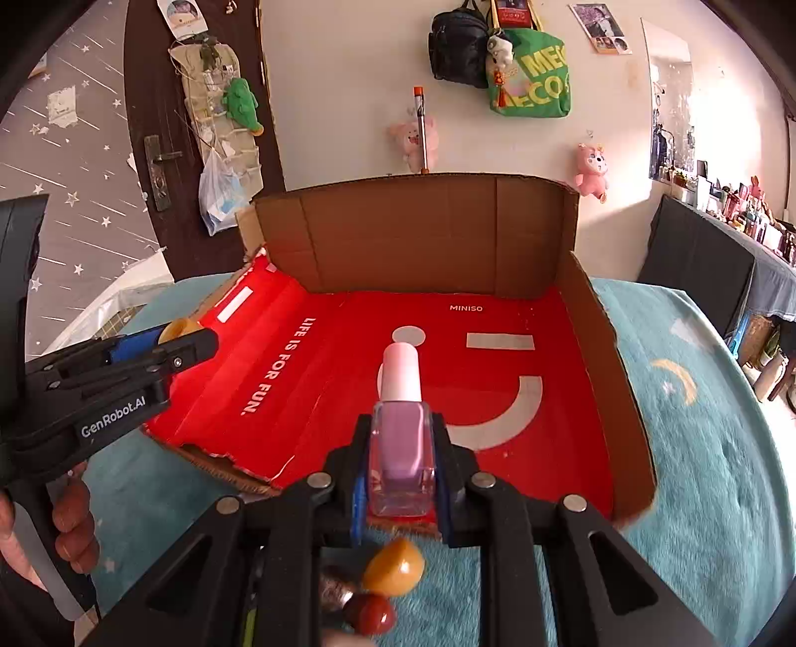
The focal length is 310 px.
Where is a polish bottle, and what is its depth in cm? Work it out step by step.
Pixel: (402, 448)
Edge pixels: (371, 429), (431, 429)
Size in pixels = 431 − 371 = 60 px
Physical size ≈ 1.9 cm
Depth = focal length × physical size ÷ size in pixels = 310 × 1.9 ÷ 60 = 9.8 cm
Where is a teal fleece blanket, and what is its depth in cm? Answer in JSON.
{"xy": [158, 497], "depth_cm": 17.4}
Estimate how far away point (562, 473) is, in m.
0.166
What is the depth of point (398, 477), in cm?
8.5
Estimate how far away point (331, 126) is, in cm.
107.7
